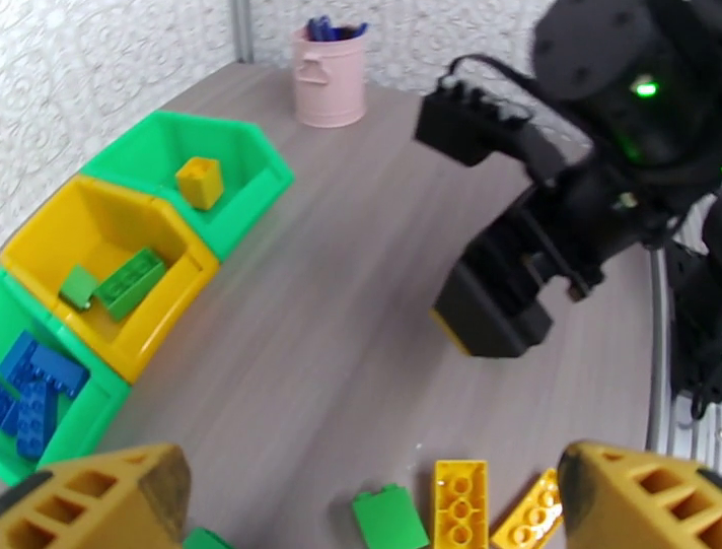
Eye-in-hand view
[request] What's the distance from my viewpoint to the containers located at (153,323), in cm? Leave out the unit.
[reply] 27
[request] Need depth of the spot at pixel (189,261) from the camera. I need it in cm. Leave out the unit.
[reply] 31
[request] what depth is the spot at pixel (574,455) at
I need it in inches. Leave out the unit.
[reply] 3
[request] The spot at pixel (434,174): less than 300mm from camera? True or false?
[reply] False.
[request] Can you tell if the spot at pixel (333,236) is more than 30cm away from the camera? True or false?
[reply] True.
